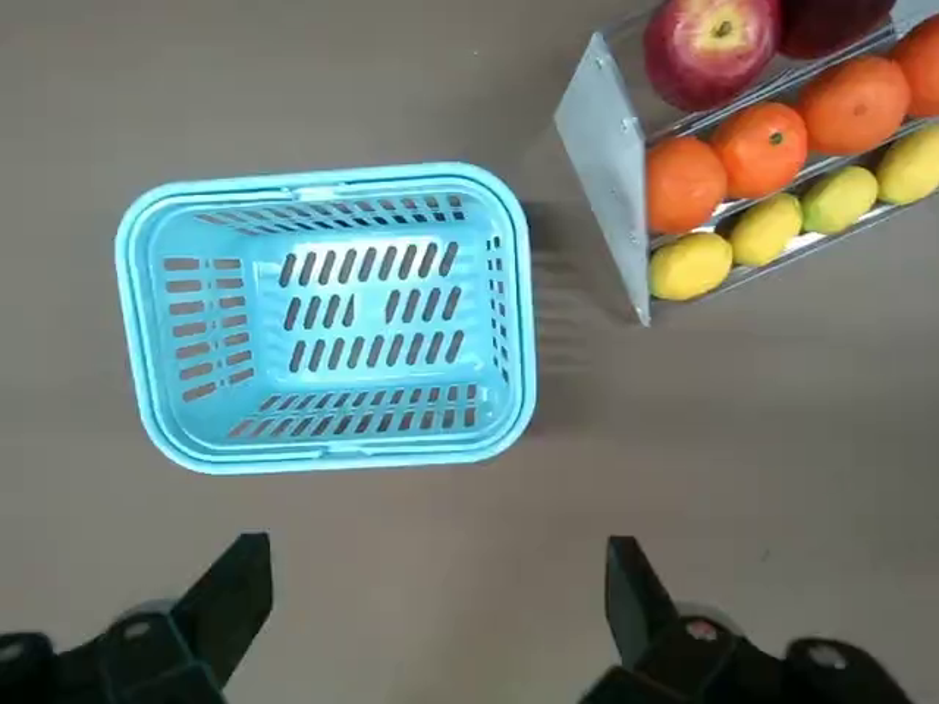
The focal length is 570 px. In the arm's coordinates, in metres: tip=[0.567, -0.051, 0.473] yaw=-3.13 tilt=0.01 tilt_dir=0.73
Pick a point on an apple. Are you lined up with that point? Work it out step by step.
Apple: pixel (709, 47)
Going straight down, the gripper lands at: (475, 348)
Offset right in the picture ≈ 0.145 m
Offset up in the picture ≈ 0.209 m
Picture right, in the arm's axes = (cos(yaw), sin(yaw)) = (cos(-3.13), sin(-3.13)) = (-1.000, -0.012)
Picture up, in the arm's axes = (-sin(yaw), cos(yaw)) = (0.012, -1.000)
Move = offset right · picture right + offset up · picture up = 0.145 · (-1.000, -0.012) + 0.209 · (0.012, -1.000) = (-0.142, -0.211) m
Target = tip + move = (0.567, -0.051) + (-0.142, -0.211) = (0.425, -0.262) m
Distance to move = √((-0.142)² + (-0.211)²) = 0.254 m
Lined up (within 0.02 m)? 0.254 ≥ 0.02, so no
